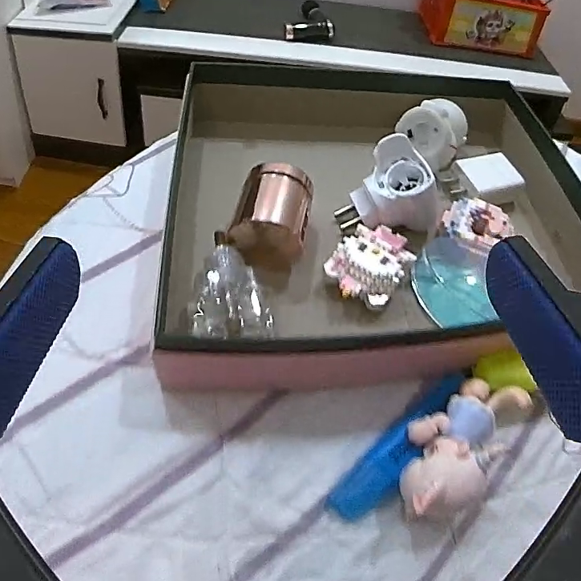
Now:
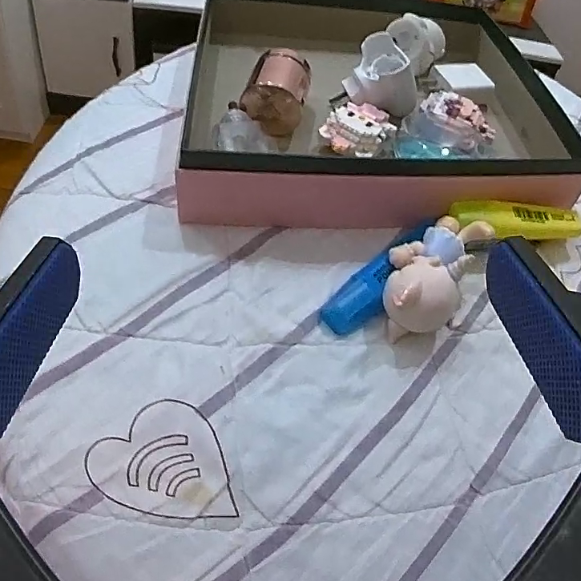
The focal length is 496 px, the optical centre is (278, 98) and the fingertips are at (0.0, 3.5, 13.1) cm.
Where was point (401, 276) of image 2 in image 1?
[423, 471]
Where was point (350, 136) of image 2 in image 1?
[362, 277]
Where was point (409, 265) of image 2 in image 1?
[432, 453]
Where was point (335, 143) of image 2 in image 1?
[344, 284]
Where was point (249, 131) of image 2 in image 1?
[240, 278]
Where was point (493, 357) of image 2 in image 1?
[518, 522]
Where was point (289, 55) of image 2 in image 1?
[286, 172]
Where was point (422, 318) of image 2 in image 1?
[445, 511]
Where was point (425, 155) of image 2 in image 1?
[449, 290]
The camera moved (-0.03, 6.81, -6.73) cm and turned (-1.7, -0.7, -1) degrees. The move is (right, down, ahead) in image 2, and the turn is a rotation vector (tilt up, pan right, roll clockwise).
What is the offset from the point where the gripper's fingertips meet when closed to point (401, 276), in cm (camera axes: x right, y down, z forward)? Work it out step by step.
Same point in image 1: (423, 471)
Lens distortion: too large to triangulate
Depth by eye ≈ 22.7 cm
Right of the camera ≈ 6.0 cm
Down from the camera ≈ 8.8 cm
Offset = (right, down, depth) - fingertips = (6.0, 8.8, 22.7) - (0.0, 3.5, 13.1) = (6.0, 5.3, 9.6) cm
If I closed now, would that point be between the fingertips? no
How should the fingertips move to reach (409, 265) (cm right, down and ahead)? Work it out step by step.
Same point in image 1: (432, 453)
Lens distortion: too large to triangulate
Depth by eye ≈ 23.2 cm
Right of the camera ≈ 6.6 cm
Down from the camera ≈ 8.4 cm
Offset = (right, down, depth) - fingertips = (6.6, 8.4, 23.2) - (0.0, 3.5, 13.1) = (6.6, 4.9, 10.1) cm
If I closed now, would that point be between the fingertips? no
